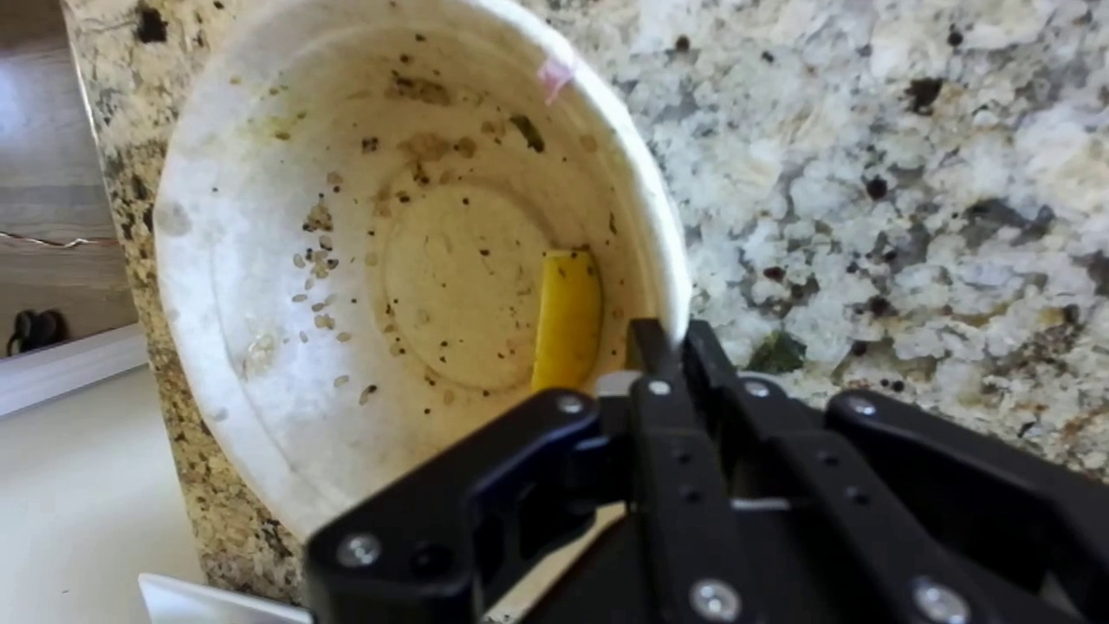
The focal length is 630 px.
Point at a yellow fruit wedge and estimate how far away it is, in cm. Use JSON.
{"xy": [568, 321], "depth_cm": 20.5}
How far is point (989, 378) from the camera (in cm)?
19.8
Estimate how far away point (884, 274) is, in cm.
20.2
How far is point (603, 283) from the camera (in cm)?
20.7
